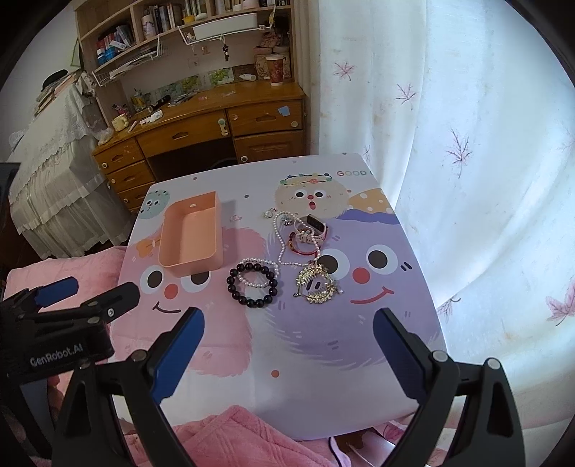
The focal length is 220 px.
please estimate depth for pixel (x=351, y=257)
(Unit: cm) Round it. Roughly 41 centimeters
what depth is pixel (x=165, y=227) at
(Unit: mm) Roughly 433 millimeters
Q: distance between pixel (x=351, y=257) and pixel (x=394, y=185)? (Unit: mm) Roughly 233 millimeters
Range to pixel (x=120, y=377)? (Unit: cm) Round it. Roughly 5 centimeters
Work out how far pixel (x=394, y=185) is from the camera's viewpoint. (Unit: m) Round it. Roughly 0.48 meters
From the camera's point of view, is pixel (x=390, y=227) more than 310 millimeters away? Yep
